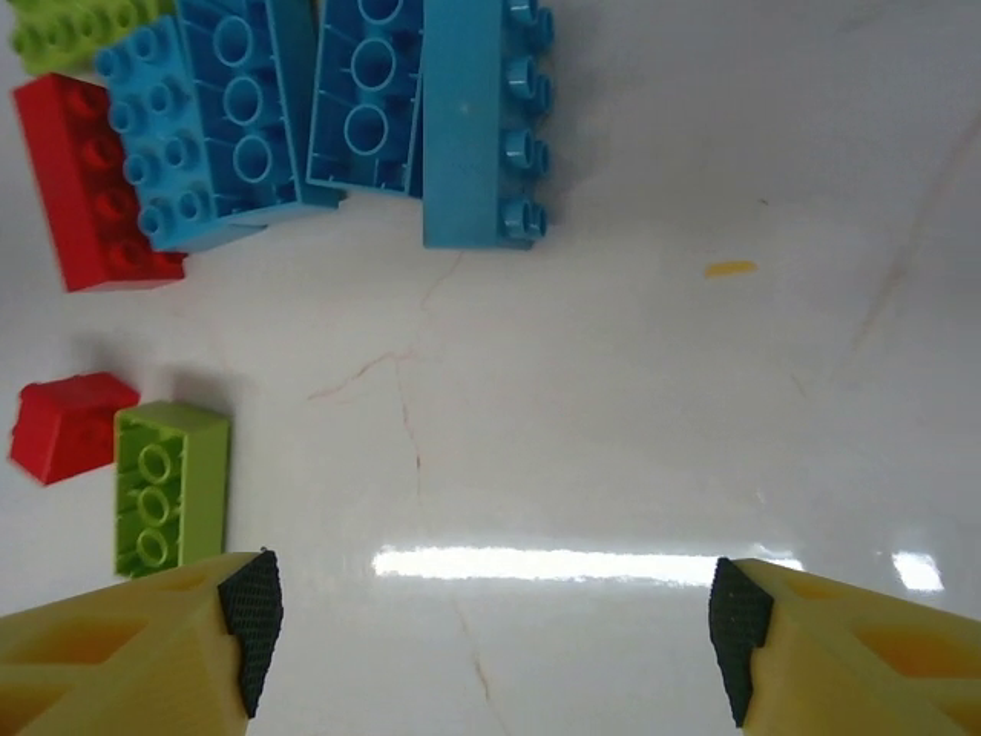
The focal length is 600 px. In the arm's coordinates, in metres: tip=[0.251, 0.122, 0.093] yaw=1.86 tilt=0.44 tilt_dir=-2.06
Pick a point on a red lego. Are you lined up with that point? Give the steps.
Red lego: at (72, 144)
Going straight down, the gripper lands at: (589, 441)
Offset right in the image ≈ -0.154 m
Offset up in the image ≈ 0.085 m
Image right, in the arm's axes = (cos(yaw), sin(yaw)) = (cos(1.86), sin(1.86)) = (-0.285, 0.958)
Image up, in the arm's axes = (-sin(yaw), cos(yaw)) = (-0.958, -0.285)
Move = offset right × image right + offset up × image up = -0.154 × (-0.285, 0.958) + 0.085 × (-0.958, -0.285) = (-0.038, -0.172) m
New position = tip + move = (0.251, 0.122) + (-0.038, -0.172) = (0.213, -0.050) m
Length of the move = √((-0.038)² + (-0.172)²) = 0.176 m
Lined up (within 0.02 m)? 0.176 ≥ 0.02, so no
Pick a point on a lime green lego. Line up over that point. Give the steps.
Lime green lego: at (172, 445)
Going straight down, the gripper lands at: (589, 441)
Offset right in the image ≈ -0.138 m
Offset up in the image ≈ -0.011 m
Image right, in the arm's axes = (cos(yaw), sin(yaw)) = (cos(1.86), sin(1.86)) = (-0.285, 0.958)
Image up, in the arm's axes = (-sin(yaw), cos(yaw)) = (-0.958, -0.285)
Move = offset right × image right + offset up × image up = -0.138 × (-0.285, 0.958) + (-0.011) × (-0.958, -0.285) = (0.050, -0.129) m
New position = tip + move = (0.251, 0.122) + (0.050, -0.129) = (0.301, -0.007) m
Length of the move = √(0.050² + (-0.129)²) = 0.138 m
Lined up to begin with (within 0.02 m)? 0.138 ≥ 0.02, so no
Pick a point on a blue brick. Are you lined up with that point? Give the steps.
Blue brick: at (485, 92)
Going straight down, the gripper lands at: (589, 441)
Offset right in the image ≈ -0.021 m
Offset up in the image ≈ 0.088 m
Image right, in the arm's axes = (cos(yaw), sin(yaw)) = (cos(1.86), sin(1.86)) = (-0.285, 0.958)
Image up, in the arm's axes = (-sin(yaw), cos(yaw)) = (-0.958, -0.285)
Move = offset right × image right + offset up × image up = -0.021 × (-0.285, 0.958) + 0.088 × (-0.958, -0.285) = (-0.078, -0.045) m
New position = tip + move = (0.251, 0.122) + (-0.078, -0.045) = (0.173, 0.077) m
Length of the move = √((-0.078)² + (-0.045)²) = 0.090 m
Lined up (within 0.02 m)? 0.090 ≥ 0.02, so no
